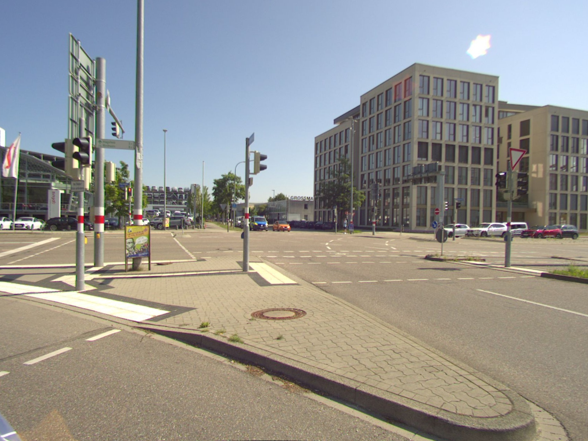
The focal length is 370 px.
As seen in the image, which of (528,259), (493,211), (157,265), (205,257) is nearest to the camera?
(157,265)

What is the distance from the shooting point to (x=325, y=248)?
19.7 meters

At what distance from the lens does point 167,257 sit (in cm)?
1403

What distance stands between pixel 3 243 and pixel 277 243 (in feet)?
49.8

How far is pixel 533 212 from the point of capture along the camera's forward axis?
7180cm

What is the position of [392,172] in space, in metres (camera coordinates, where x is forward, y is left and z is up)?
(65.61, -17.12, 8.17)

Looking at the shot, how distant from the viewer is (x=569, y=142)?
72.2 metres

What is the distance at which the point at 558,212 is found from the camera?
2806 inches

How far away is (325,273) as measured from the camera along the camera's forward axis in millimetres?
10213

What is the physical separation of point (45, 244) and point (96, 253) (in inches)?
235

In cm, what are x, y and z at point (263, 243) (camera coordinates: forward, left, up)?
(2273, 190, -136)

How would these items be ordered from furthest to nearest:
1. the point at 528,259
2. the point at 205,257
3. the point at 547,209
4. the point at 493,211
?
1. the point at 547,209
2. the point at 493,211
3. the point at 528,259
4. the point at 205,257

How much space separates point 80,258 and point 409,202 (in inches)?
2153

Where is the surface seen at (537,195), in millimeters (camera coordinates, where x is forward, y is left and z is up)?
(71856, -45310, 4574)

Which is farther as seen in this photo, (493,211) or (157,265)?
(493,211)

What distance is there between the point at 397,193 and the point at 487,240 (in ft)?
107

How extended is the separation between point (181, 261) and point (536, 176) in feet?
254

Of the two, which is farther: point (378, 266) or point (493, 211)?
point (493, 211)

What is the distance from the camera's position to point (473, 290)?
8000 mm

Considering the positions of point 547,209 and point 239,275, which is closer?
point 239,275

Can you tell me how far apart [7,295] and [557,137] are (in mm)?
85926

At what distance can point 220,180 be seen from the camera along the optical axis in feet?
170

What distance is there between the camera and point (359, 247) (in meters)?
21.5
